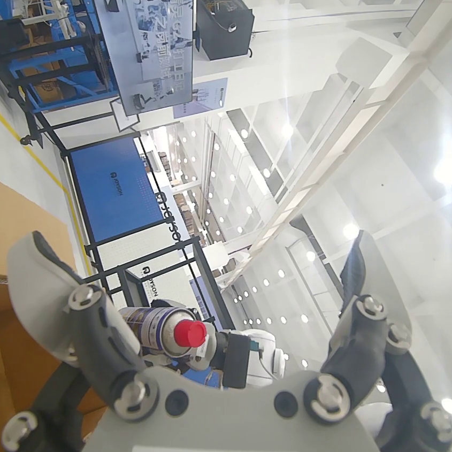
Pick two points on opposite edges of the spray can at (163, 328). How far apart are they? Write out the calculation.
Real span ≈ 5.8 cm
Endpoints: (163, 307), (163, 353)
Span in the image = 353 - 307 = 46 px
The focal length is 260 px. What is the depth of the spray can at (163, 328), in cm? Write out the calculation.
Depth = focal length · real span / span in the image = 260 · 5.8 / 46 = 32.8 cm
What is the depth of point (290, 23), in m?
3.383
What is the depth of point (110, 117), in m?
3.413
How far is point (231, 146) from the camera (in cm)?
586.5
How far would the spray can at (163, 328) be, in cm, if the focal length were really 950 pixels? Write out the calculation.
Depth = focal length · real span / span in the image = 950 · 5.8 / 46 = 119.8 cm
